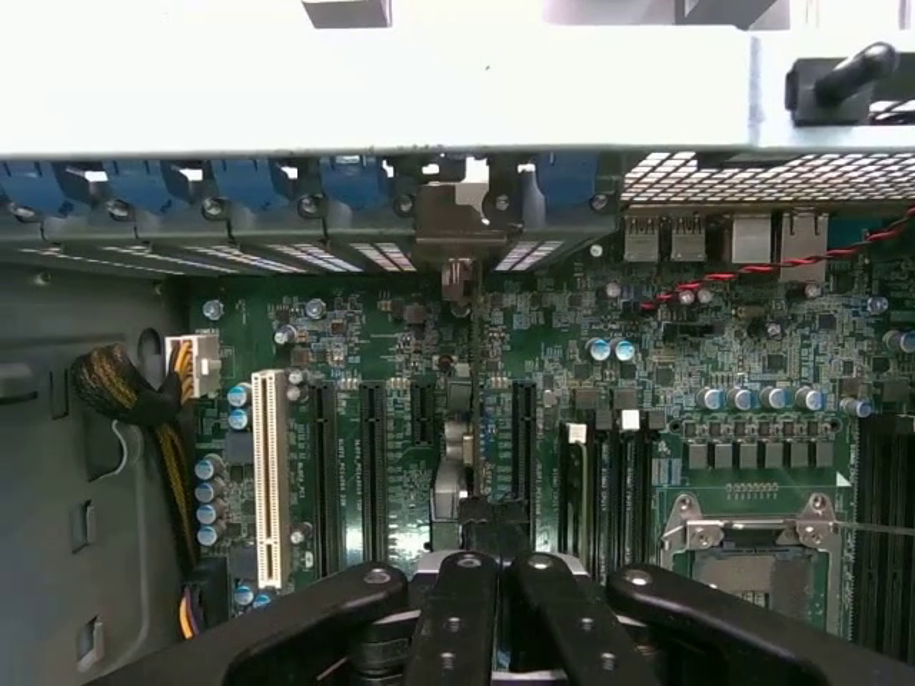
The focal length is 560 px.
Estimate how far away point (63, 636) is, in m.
0.166
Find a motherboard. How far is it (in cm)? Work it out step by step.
Position in the image: (681, 435)
Endpoints: (198, 414), (861, 440)
Apparent size = sqrt((861 - 198)^2 + (440 - 414)^2) = 664 px
Physical size: about 27.6 cm
Distance = focal length * physical size / apparent size = 560 * 27.6 / 664 = 23.3 cm
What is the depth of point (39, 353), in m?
0.157
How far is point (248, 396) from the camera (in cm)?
22.6
